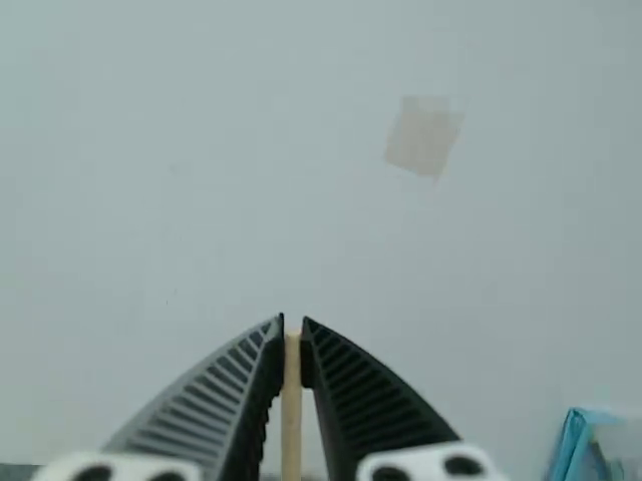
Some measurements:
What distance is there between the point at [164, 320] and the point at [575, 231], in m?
0.383
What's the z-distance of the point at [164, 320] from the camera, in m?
0.375
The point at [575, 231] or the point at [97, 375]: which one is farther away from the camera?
point at [575, 231]
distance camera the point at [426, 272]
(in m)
0.415
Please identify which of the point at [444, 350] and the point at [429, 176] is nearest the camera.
point at [429, 176]
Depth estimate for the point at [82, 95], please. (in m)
0.304
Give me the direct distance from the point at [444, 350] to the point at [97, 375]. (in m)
0.312
